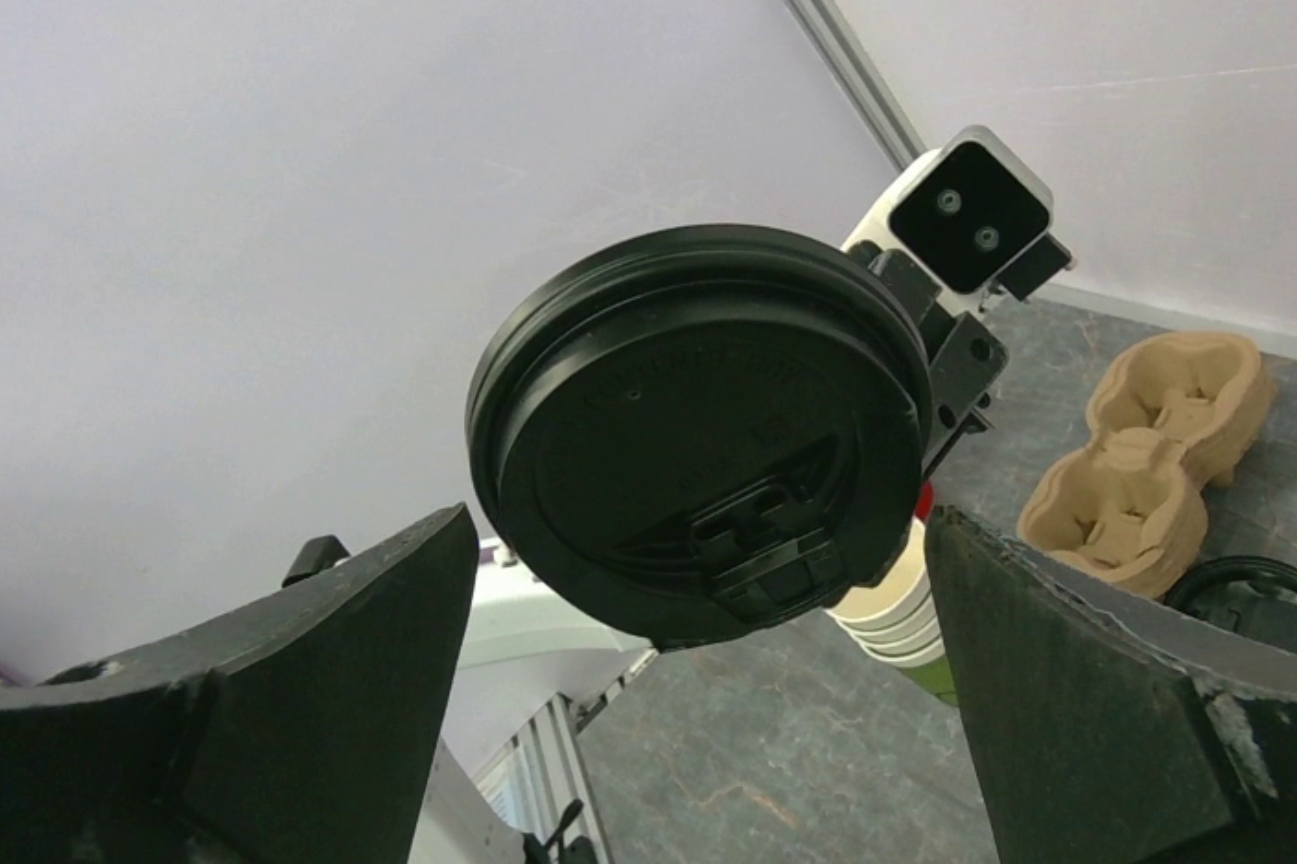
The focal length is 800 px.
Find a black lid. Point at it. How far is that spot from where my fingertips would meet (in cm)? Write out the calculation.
Where the fingertips would meet: at (698, 521), depth ≈ 15.0 cm
Black lid: at (697, 400), depth ≈ 13.5 cm
Forward = object depth − fingertip depth = 13.5 − 15.0 = -1.5 cm
Right of the fingertips ≈ 0.0 cm
Down from the fingertips ≈ -2.2 cm
Straight-line distance = √(forward² + right² + down²) = √((-1.5)² + 0.0² + (-2.2)²) = 2.7 cm
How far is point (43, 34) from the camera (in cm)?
59.8
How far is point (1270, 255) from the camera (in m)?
0.596
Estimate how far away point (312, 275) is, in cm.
72.0
